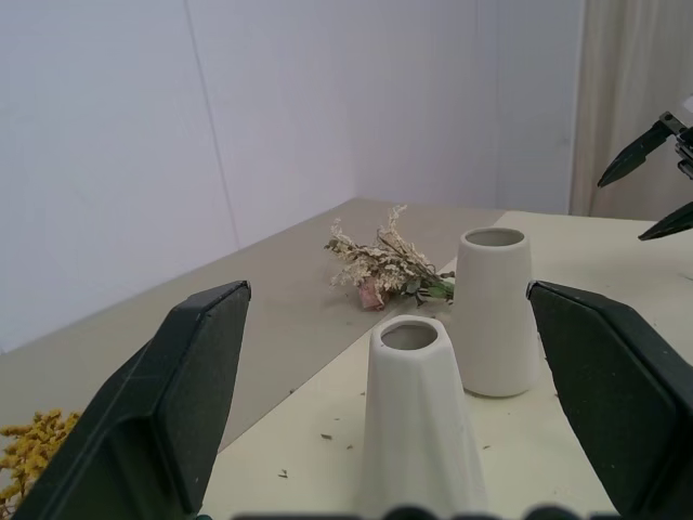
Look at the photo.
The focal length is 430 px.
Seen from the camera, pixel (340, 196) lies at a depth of 99 cm.
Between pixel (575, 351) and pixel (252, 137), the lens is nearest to pixel (575, 351).
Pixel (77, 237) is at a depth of 57 cm.
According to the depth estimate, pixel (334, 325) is 51 cm from the camera.
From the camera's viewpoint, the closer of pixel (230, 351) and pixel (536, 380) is pixel (230, 351).
